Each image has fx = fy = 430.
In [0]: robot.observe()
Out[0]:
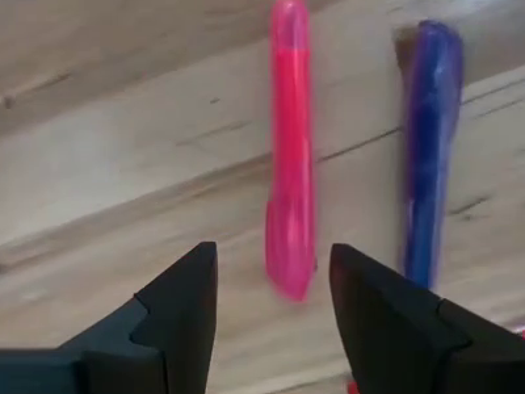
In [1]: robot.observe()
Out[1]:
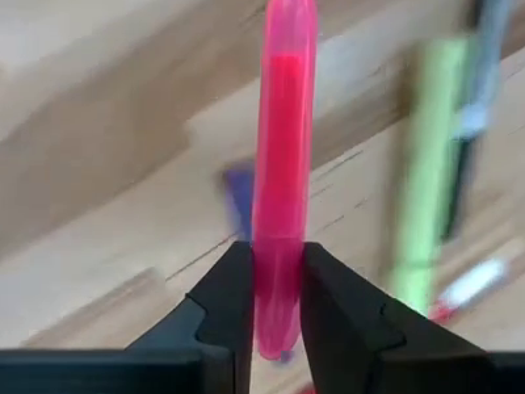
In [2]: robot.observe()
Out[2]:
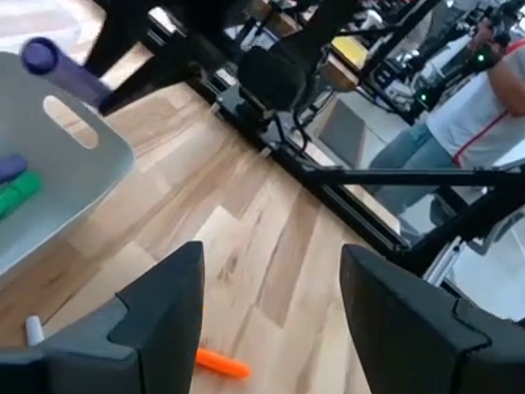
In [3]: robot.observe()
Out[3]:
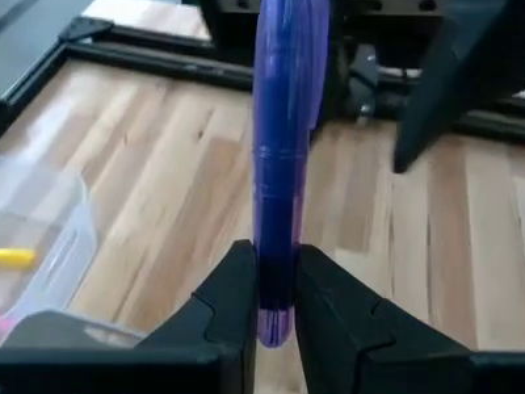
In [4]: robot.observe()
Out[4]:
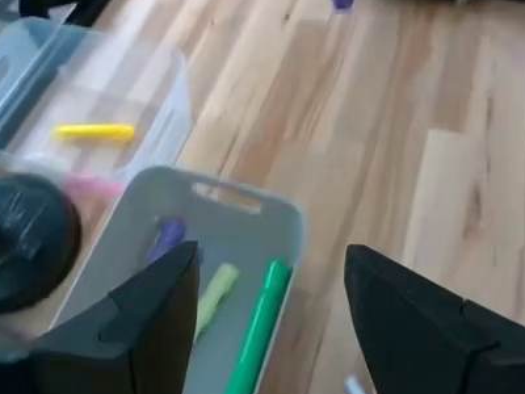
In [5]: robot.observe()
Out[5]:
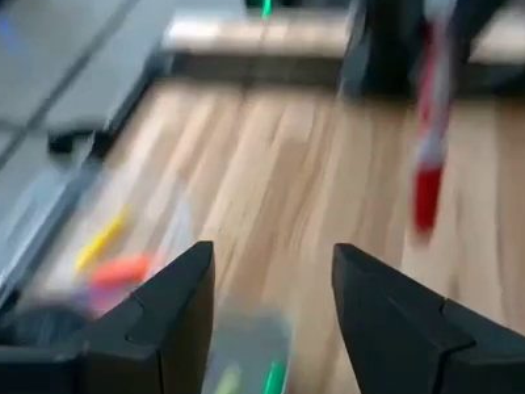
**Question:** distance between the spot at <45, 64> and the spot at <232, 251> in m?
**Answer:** As the crow flies, the spot at <45, 64> to the spot at <232, 251> is 2.512 meters.

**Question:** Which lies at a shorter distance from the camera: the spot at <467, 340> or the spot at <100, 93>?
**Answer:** Of the spot at <467, 340> and the spot at <100, 93>, the one in front from the camera's view is the spot at <467, 340>.

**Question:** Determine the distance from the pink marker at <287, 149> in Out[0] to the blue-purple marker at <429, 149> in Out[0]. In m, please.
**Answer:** Measured point to point, the pink marker at <287, 149> in Out[0] and the blue-purple marker at <429, 149> in Out[0] are 0.039 meters apart.

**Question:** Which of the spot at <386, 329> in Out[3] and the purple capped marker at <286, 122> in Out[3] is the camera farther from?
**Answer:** Of the spot at <386, 329> in Out[3] and the purple capped marker at <286, 122> in Out[3], the more remote from the camera is the purple capped marker at <286, 122> in Out[3].

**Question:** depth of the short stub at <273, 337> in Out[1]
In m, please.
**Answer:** Along the camera's viewing axis, the short stub at <273, 337> in Out[1] is 0.099 meters out.

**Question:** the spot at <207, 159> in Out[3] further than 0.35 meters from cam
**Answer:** Yep.

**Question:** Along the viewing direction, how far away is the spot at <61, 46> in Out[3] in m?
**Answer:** The spot at <61, 46> in Out[3] is at a depth of 0.580 meters.

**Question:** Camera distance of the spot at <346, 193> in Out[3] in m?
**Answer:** By my estimate, the spot at <346, 193> in Out[3] is 0.470 meters from the camera.

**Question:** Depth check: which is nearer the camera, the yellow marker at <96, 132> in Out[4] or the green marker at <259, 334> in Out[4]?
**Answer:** When the yellow marker at <96, 132> in Out[4] and the green marker at <259, 334> in Out[4] are compared by distance to the camera, the closer is the green marker.

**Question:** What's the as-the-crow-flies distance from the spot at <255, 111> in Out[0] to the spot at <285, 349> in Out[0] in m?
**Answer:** The segment joining the spot at <255, 111> in Out[0] and the spot at <285, 349> in Out[0] has a length of 0.087 meters.

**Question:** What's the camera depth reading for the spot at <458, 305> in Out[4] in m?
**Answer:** Measured from the camera, the spot at <458, 305> in Out[4] is 0.076 meters away.

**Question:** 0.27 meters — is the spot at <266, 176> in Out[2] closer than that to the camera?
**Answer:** Nope.

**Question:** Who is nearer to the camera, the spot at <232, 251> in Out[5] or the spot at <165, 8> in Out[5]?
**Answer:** Comparing how far the spot at <232, 251> in Out[5] and the spot at <165, 8> in Out[5] are from the camera, the nearer is the spot at <232, 251> in Out[5].

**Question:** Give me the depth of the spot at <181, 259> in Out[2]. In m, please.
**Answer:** The distance from the camera to the spot at <181, 259> in Out[2] comes out to 0.092 meters.

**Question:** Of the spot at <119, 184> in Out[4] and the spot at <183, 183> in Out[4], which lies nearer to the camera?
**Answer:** Weighing the spot at <119, 184> in Out[4] against the spot at <183, 183> in Out[4] for camera distance, the nearer is the spot at <183, 183> in Out[4].

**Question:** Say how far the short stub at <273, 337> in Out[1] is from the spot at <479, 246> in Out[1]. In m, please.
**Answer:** The short stub at <273, 337> in Out[1] and the spot at <479, 246> in Out[1] sit about 0.144 meters from each other.

